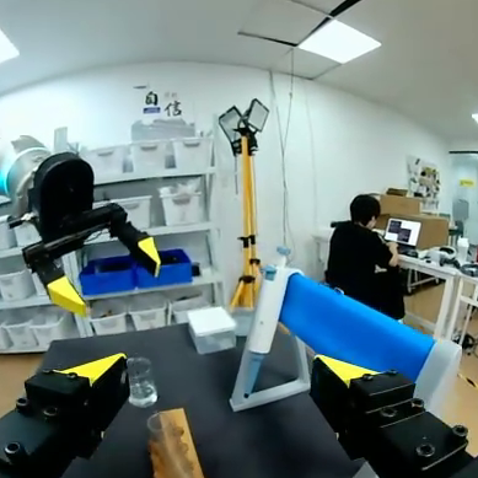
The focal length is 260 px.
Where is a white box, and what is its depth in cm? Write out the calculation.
Position in the image: (211, 327)
Opposite edges: (191, 334), (234, 325)
Span in pixels = √((234 - 191)² + (334 - 325)²) = 44 px
True span ≈ 10.8 cm
Distance from the camera = focal length · true span / span in pixels = 260 · 10.8 / 44 = 63.8 cm
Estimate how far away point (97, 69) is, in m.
1.756
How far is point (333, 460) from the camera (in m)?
0.282
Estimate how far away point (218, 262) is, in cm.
226.5
